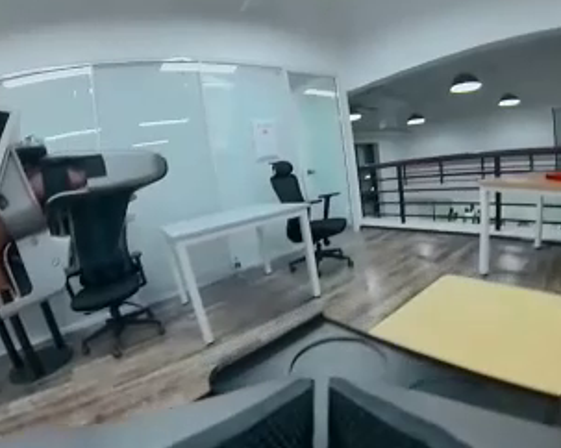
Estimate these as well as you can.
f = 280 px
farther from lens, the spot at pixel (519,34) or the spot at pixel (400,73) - the spot at pixel (400,73)
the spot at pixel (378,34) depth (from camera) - 3.23 m
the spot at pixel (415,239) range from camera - 3.08 m
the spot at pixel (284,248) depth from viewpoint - 3.41 m
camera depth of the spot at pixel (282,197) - 2.74 m
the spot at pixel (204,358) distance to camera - 1.61 m
